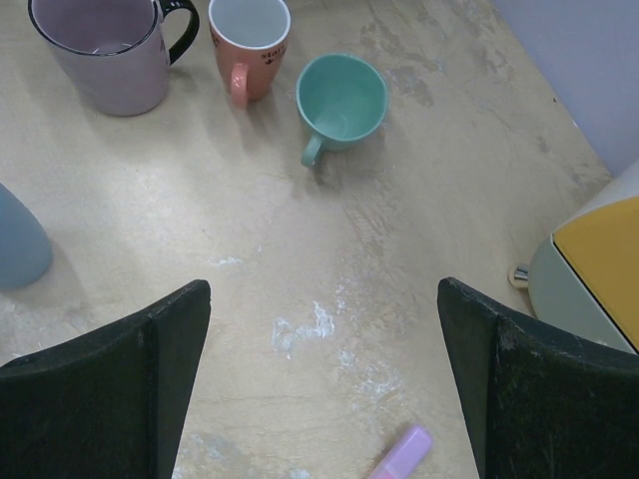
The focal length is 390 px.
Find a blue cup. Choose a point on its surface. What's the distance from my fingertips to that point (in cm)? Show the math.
Where the fingertips would meet: at (323, 286), depth ≈ 15.0 cm
Blue cup: at (342, 92), depth ≈ 39.5 cm
Ahead = object depth - fingertip depth = 39.5 - 15.0 = 24.5 cm
Right of the fingertips ≈ 1.8 cm
Down from the fingertips ≈ -17.0 cm
Distance = sqrt(ahead^2 + right^2 + down^2) = sqrt(24.5^2 + 1.8^2 + (-17.0)^2) = 29.9 cm
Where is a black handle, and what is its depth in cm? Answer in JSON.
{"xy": [181, 49], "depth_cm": 36.9}
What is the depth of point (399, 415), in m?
0.35
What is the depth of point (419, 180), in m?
0.42
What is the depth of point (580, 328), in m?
0.34
